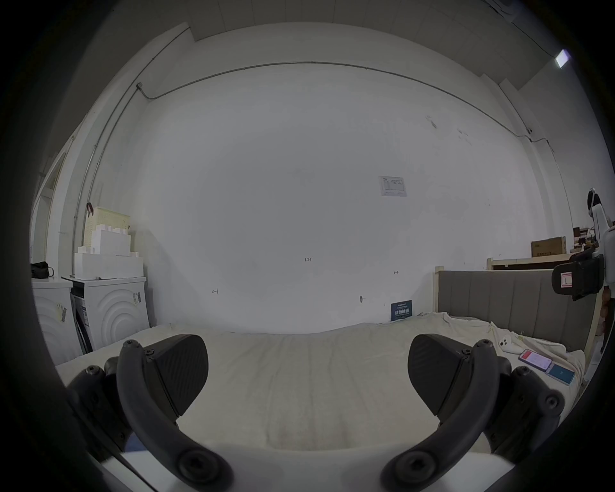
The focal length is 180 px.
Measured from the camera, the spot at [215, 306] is 110 centimetres away.
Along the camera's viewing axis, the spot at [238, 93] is 126 centimetres out.
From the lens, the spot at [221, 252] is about 114 centimetres away.
